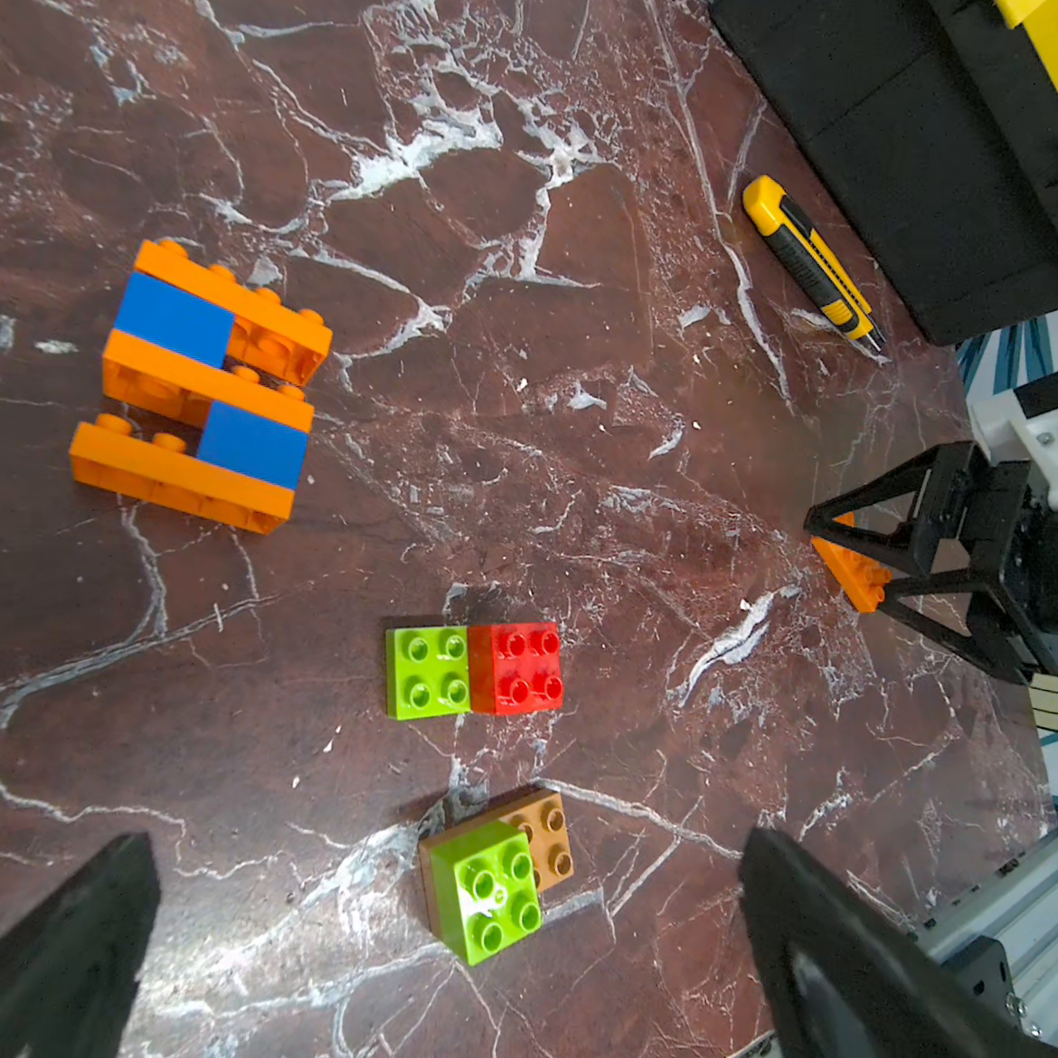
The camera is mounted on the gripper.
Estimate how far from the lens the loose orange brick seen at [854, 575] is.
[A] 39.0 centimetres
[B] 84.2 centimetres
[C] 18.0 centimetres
[A] 39.0 centimetres
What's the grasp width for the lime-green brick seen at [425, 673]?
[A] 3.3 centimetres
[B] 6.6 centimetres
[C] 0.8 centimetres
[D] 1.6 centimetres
[A] 3.3 centimetres
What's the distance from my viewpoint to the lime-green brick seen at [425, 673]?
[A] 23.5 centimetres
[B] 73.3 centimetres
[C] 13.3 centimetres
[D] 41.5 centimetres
[A] 23.5 centimetres
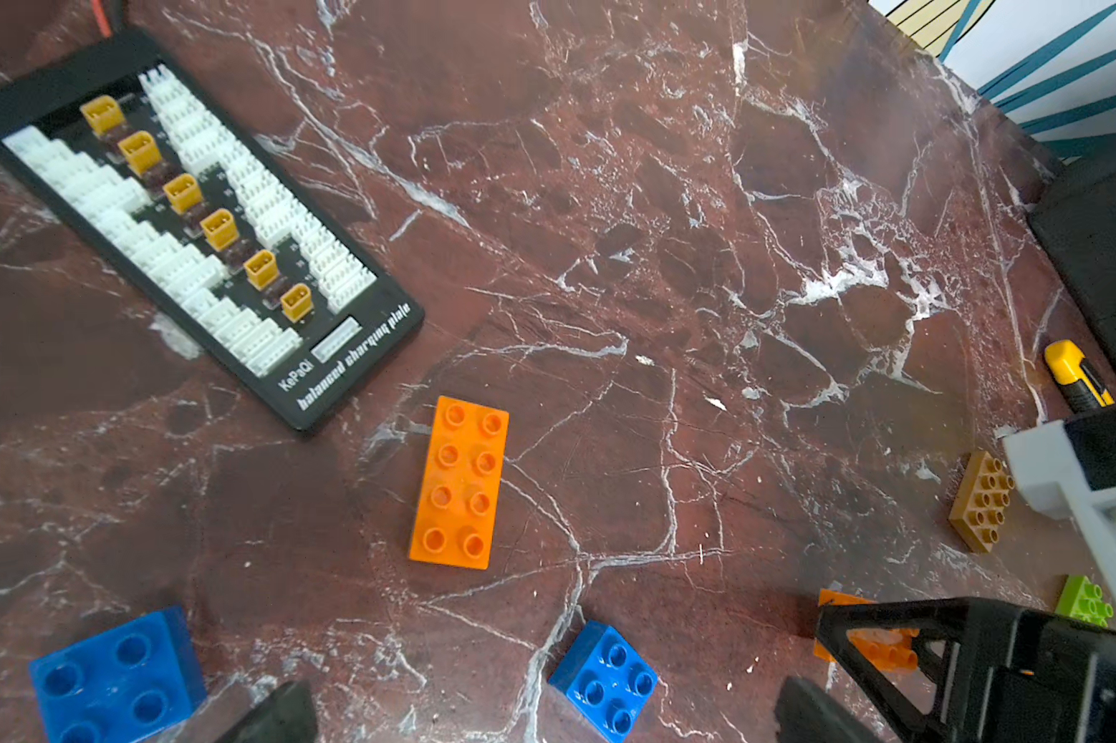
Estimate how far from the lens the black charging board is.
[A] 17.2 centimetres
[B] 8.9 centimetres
[A] 17.2 centimetres
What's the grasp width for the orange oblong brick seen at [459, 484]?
3.1 centimetres.
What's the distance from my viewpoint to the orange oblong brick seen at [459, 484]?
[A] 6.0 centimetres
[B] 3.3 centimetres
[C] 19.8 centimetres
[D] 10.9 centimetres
[C] 19.8 centimetres
